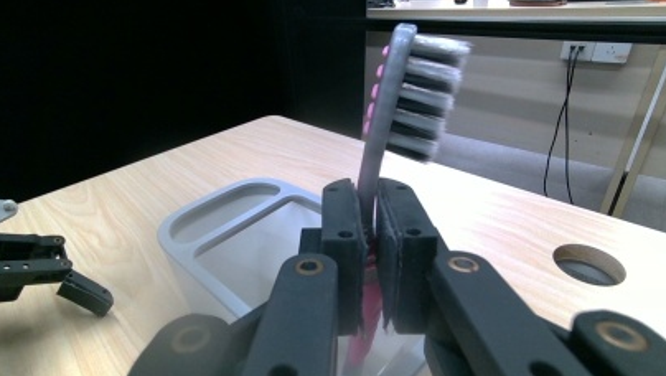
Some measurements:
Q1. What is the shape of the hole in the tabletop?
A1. Round

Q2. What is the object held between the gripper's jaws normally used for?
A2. Cleaning teeth

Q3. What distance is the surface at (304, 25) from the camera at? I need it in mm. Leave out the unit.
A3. 1388

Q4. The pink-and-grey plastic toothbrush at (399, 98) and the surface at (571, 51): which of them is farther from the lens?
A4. surface at (571, 51)

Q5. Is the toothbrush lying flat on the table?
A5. No, it is held upright by the gripper.

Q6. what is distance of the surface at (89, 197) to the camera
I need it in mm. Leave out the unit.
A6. 453

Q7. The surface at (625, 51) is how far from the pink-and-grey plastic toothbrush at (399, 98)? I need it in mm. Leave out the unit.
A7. 1343

